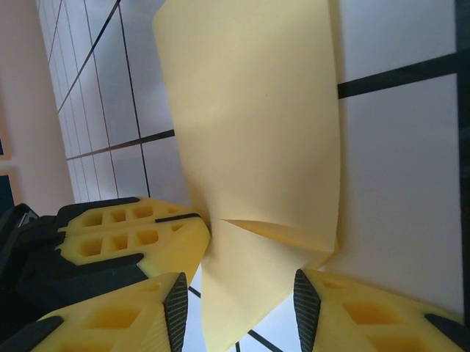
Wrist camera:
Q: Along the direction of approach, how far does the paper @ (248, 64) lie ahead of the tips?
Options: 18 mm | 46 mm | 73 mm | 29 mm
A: 46 mm
